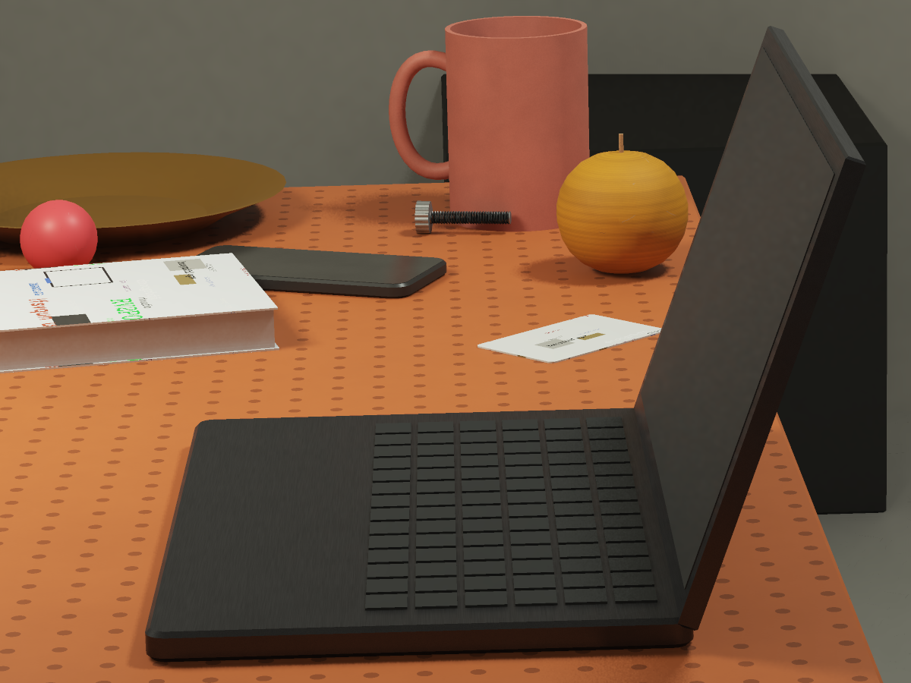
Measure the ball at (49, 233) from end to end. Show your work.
Actual size ≈ 4.2 cm
Opposite edges: (19, 236), (96, 230)
Size in pixels = √((96 - 19)² + (236 - 230)²) = 77 px
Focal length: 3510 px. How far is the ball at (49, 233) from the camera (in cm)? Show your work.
Depth = focal length · actual size / size in pixels = 3510 · 4.2 / 77 = 191.5 cm
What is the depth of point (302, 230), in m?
2.053
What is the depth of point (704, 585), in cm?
131.0
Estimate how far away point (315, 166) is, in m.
5.075
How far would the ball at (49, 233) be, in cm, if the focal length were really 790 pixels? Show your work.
Depth = focal length · actual size / size in pixels = 790 · 4.2 / 77 = 43.1 cm
